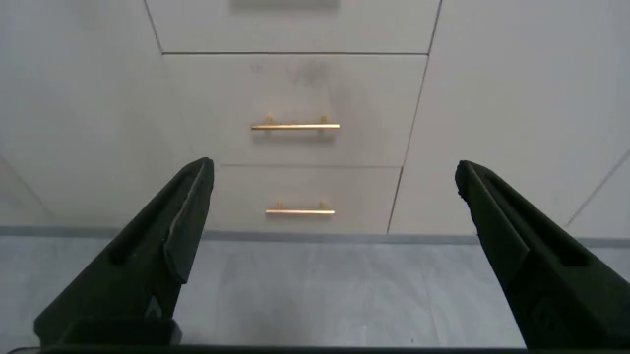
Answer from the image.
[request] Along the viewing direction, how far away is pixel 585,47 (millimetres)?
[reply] around 469 millimetres
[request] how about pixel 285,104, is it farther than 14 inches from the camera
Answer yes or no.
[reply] yes
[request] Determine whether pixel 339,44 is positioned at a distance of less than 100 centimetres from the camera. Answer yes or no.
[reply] yes
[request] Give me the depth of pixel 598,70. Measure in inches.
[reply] around 19.4 inches
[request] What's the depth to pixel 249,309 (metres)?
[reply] around 0.744 metres
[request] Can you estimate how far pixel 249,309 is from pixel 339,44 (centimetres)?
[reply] around 60.2 centimetres
